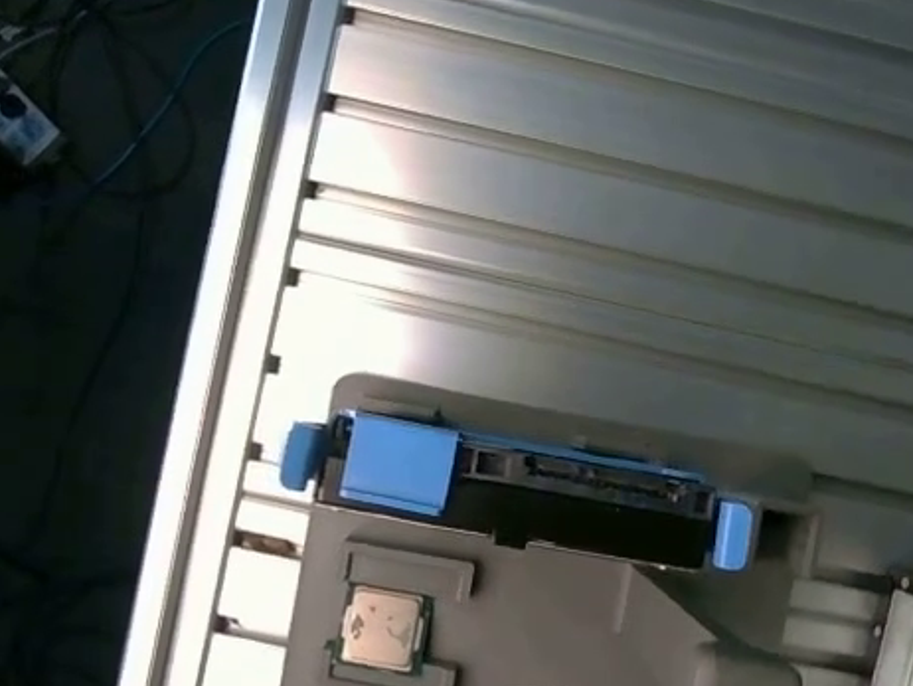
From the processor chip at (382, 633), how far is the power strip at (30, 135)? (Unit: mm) 1096 mm
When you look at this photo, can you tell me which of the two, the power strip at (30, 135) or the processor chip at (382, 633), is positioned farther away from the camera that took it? The power strip
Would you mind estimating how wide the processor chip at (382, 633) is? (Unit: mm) 36 mm
